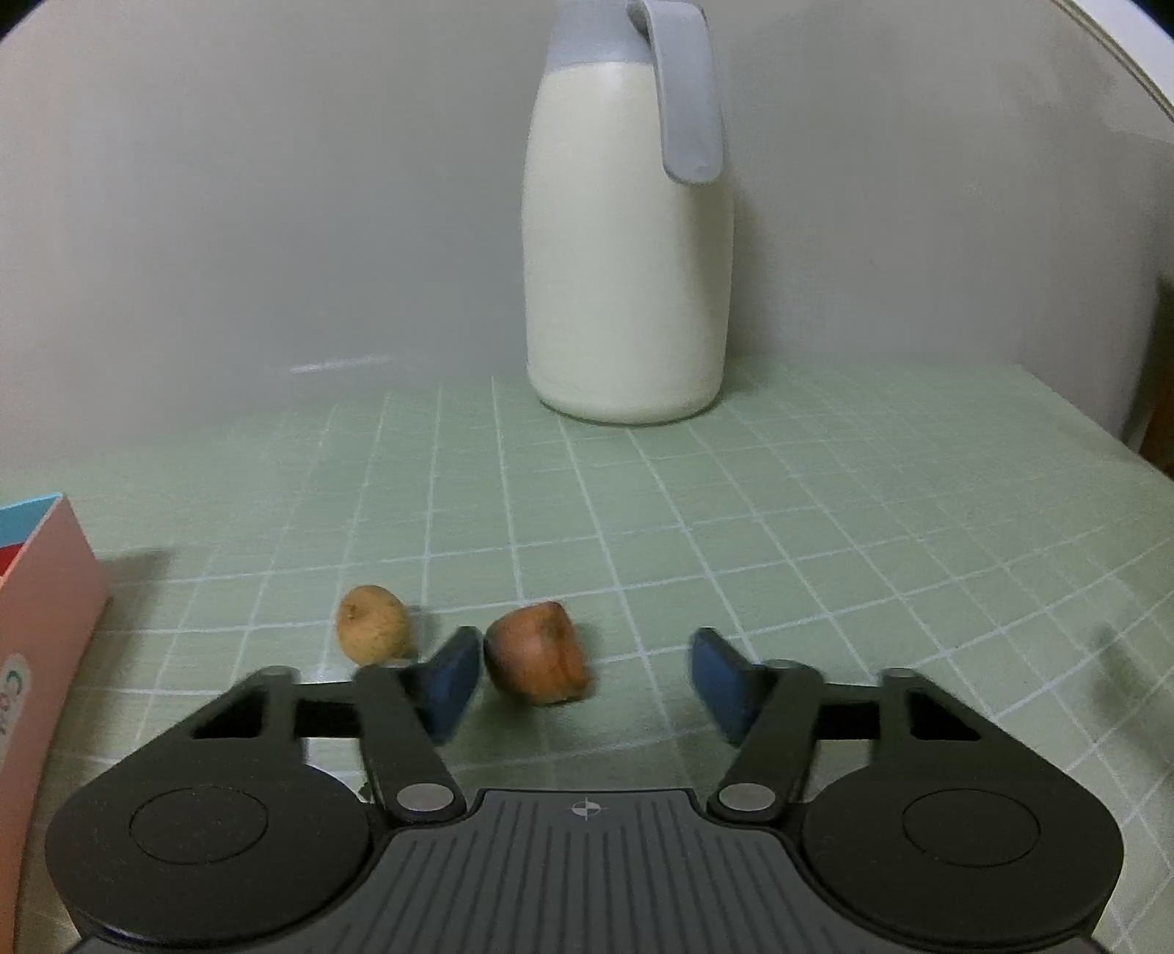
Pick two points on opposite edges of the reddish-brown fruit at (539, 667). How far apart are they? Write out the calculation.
Real size ~ 3.0 cm
Opposite edges: (522, 608), (550, 706)
Size in pixels = sqrt((550 - 522)**2 + (706 - 608)**2) = 102 px
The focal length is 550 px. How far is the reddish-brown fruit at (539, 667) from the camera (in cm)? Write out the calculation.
Distance = focal length * real size / size in pixels = 550 * 3.0 / 102 = 16.2 cm
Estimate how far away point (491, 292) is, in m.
0.390
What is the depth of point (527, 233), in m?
0.289
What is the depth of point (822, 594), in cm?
20.0
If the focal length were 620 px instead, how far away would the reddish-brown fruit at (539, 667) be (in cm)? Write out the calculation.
Distance = focal length * real size / size in pixels = 620 * 3.0 / 102 = 18.2 cm
